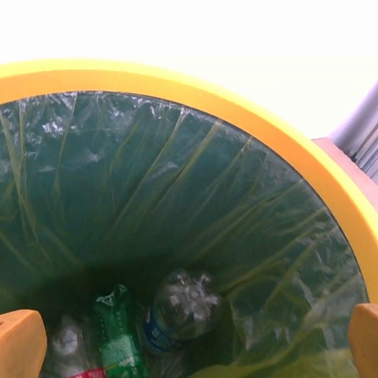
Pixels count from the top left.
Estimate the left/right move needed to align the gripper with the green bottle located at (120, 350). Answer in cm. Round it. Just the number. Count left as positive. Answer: 7
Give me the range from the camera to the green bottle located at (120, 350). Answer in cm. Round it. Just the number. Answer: 33
